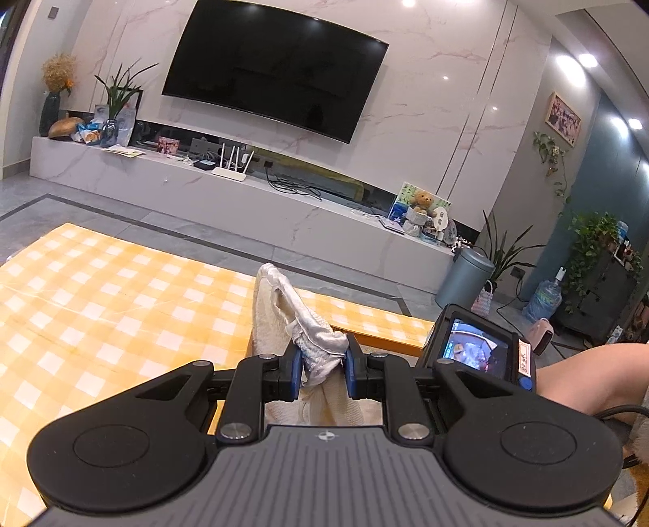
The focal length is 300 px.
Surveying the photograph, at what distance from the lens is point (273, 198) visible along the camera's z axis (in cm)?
156.7

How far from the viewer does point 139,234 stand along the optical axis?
1266mm

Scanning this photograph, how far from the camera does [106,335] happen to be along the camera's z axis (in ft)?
0.967

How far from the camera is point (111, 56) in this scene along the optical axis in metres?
1.218

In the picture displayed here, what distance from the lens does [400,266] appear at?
179.4 centimetres

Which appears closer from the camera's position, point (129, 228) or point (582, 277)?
point (129, 228)

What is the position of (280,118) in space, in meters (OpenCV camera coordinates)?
(-0.247, -0.837, 1.494)

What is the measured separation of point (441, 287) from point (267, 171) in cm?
127.8

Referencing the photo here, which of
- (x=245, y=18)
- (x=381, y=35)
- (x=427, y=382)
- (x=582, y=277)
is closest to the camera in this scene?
(x=427, y=382)

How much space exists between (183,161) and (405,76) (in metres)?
1.399

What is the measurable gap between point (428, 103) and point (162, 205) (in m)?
1.686

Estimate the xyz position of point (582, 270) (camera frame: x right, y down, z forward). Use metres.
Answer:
(2.277, -0.012, 1.989)

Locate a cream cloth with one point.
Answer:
(279,312)

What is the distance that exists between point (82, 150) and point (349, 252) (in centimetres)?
179.5

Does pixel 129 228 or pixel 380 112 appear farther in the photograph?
pixel 380 112

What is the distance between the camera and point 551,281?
223.8 centimetres

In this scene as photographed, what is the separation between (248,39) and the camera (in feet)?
4.132

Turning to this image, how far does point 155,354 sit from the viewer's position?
0.311 metres

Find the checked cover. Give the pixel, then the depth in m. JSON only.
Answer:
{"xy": [100, 292], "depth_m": 0.349}
